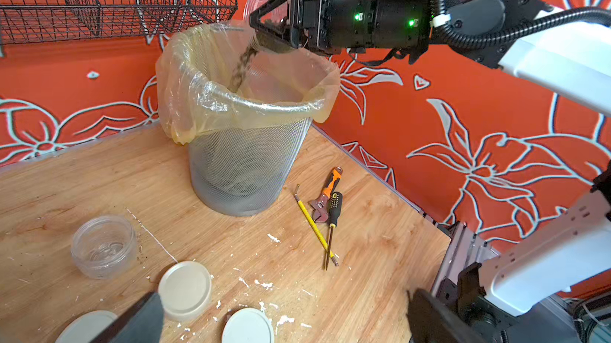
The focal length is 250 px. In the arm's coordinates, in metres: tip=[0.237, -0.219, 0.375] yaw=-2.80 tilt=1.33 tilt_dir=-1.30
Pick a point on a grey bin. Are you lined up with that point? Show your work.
Grey bin: pixel (242, 168)
Going straight down, the gripper lands: below the image
Gap right in the image ≈ -0.019 m
Gap up in the image ≈ 0.295 m
Image right, in the arm's axes = (cos(yaw), sin(yaw)) = (cos(-2.80), sin(-2.80)) = (-0.942, -0.335)
Image up, in the arm's axes = (-sin(yaw), cos(yaw)) = (0.335, -0.942)
Move = gap right × image right + gap up × image up = -0.019 × (-0.942, -0.335) + 0.295 × (0.335, -0.942) = (0.117, -0.272) m
New position = tip + move = (0.237, -0.219) + (0.117, -0.272) = (0.354, -0.491) m
Length of the move = √(0.117² + (-0.272)²) = 0.296 m
Lined up (within 0.02 m)? 0.296 ≥ 0.02, so no
